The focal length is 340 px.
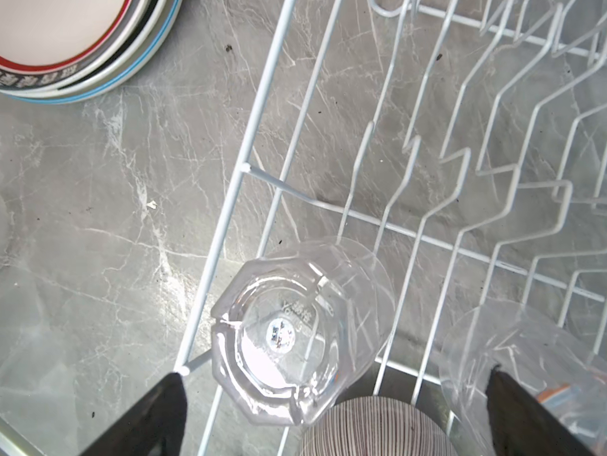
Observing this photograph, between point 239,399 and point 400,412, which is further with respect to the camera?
point 400,412

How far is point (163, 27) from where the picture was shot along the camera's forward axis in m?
0.252

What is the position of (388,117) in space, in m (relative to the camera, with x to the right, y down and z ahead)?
(0.066, -0.080, 0.247)

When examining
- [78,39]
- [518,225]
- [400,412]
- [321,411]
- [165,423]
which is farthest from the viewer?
[78,39]

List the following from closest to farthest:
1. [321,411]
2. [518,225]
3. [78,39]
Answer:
[321,411] → [518,225] → [78,39]

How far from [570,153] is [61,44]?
0.391 m

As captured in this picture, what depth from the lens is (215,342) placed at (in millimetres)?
152

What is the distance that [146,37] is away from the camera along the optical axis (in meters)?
0.248

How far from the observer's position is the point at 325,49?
242 millimetres

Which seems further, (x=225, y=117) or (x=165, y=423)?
(x=225, y=117)

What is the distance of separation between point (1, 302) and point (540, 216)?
16.80 inches

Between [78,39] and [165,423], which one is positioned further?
[78,39]

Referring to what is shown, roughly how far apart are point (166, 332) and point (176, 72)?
0.193 metres

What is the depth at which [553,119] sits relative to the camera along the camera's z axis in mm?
226

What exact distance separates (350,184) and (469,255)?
10.1 centimetres

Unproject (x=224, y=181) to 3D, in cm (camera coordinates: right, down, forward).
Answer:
(-6.0, -3.6, 26.9)

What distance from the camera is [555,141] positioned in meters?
0.227

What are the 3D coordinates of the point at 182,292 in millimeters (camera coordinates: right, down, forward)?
(-92, 45, 276)

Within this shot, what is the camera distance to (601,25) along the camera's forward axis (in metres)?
0.219

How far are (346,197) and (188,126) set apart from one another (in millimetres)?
137

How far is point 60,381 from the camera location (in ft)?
0.967

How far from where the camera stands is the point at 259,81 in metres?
0.263

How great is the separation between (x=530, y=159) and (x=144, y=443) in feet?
0.878
